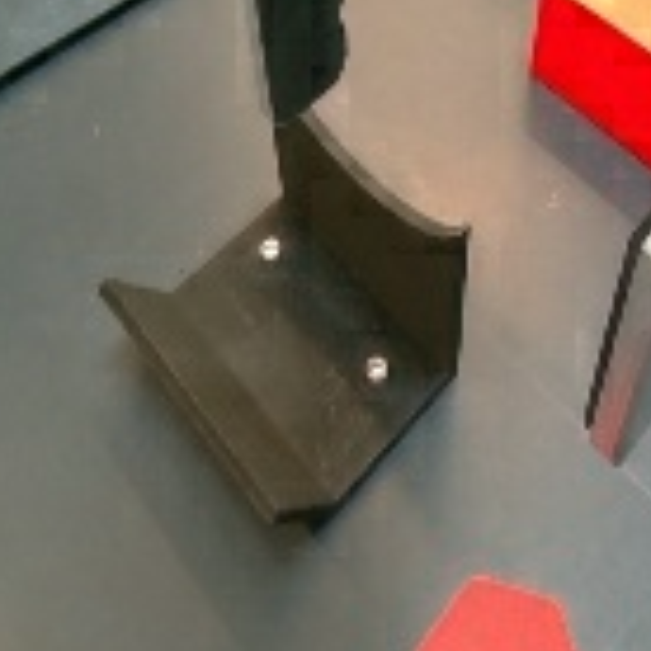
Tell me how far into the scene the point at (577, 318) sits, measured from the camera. 34.8 cm.
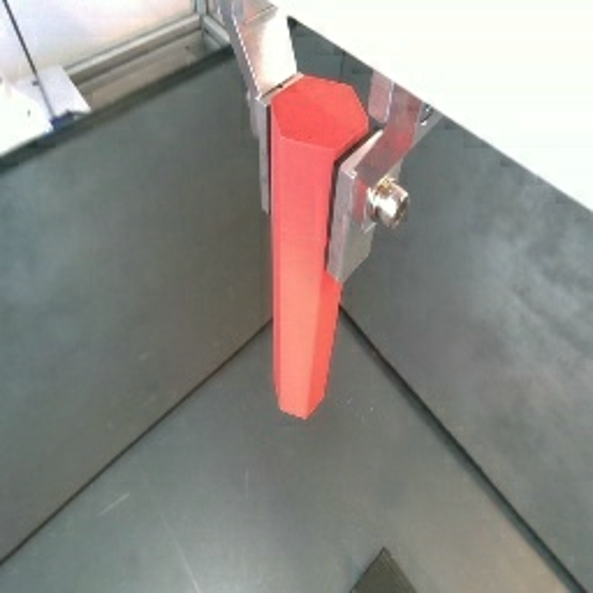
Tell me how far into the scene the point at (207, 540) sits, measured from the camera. 32.4 cm.
